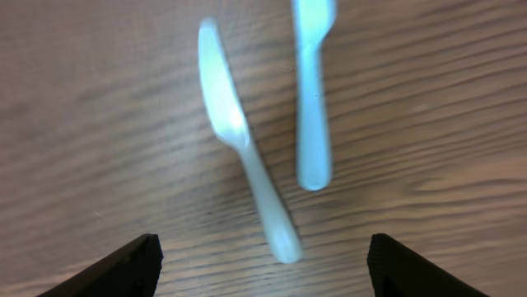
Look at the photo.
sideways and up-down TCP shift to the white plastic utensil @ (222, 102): 26 mm left, 25 mm up
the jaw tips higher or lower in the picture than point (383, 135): lower
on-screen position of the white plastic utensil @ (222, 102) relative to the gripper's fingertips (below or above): above
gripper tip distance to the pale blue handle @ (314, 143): 100 mm
